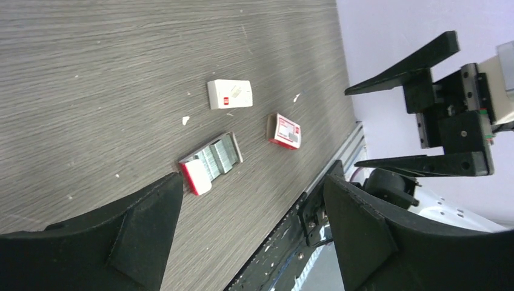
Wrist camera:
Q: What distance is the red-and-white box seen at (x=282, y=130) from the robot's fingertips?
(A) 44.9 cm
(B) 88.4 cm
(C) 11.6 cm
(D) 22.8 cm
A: D
